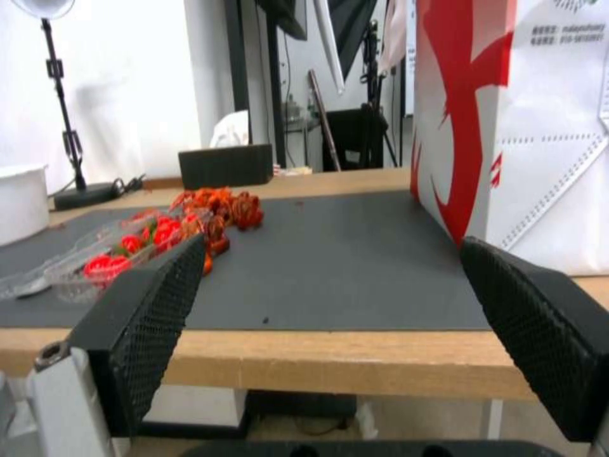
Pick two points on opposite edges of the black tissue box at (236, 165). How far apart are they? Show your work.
Real size ≈ 23.7 cm
Edge pixels: (180, 170), (272, 163)
Size in pixels = √((272 − 180)² + (170 − 163)²) = 92 px
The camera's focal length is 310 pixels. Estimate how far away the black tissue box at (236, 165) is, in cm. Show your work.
Distance from the camera = focal length × real size / size in pixels = 310 × 23.7 / 92 = 79.9 cm
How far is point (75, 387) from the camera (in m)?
0.061
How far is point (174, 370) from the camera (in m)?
0.247
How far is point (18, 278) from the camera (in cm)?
37.8
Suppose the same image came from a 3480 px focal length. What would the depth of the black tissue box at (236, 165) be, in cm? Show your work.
Distance from the camera = focal length × real size / size in pixels = 3480 × 23.7 / 92 = 896.5 cm
